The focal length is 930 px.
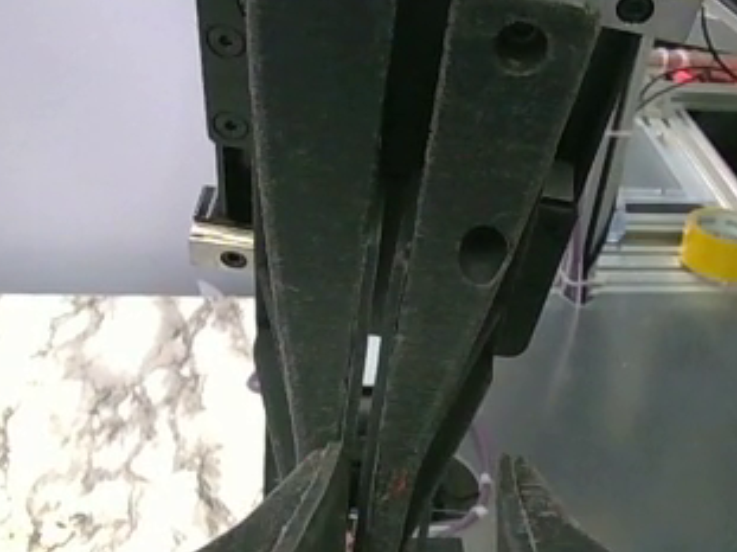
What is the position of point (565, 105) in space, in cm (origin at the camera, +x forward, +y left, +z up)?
(13.7, -2.9, 2.5)

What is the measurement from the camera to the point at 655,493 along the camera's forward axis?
0.736 m

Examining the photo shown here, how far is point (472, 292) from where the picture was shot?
149 mm

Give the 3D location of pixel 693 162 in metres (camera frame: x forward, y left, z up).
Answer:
(1.223, -0.436, 0.152)

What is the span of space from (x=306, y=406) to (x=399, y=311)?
0.022 meters

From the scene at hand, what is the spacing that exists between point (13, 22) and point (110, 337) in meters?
0.271

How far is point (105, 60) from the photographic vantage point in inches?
32.30

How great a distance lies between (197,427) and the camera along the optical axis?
0.772m

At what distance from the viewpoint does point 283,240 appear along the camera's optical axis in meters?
0.149

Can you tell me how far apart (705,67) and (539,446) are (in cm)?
83.5

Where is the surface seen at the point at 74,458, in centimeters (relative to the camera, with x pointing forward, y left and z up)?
(73.8, 22.7, -14.3)

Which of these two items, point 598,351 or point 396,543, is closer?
point 396,543

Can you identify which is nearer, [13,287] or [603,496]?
[603,496]

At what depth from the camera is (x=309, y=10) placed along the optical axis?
13.4 cm

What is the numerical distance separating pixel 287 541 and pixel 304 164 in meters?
0.063

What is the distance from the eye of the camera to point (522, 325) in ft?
0.647

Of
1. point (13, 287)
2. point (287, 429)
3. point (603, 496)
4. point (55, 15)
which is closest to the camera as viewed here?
point (287, 429)

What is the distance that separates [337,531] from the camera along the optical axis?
107mm

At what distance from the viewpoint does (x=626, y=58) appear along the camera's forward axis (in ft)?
0.519

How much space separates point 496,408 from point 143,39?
1.416ft

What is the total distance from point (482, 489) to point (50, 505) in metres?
0.326

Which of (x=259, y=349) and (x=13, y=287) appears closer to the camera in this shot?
(x=259, y=349)

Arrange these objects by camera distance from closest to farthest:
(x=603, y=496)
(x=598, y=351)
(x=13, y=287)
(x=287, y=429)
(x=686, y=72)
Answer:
1. (x=287, y=429)
2. (x=603, y=496)
3. (x=598, y=351)
4. (x=13, y=287)
5. (x=686, y=72)
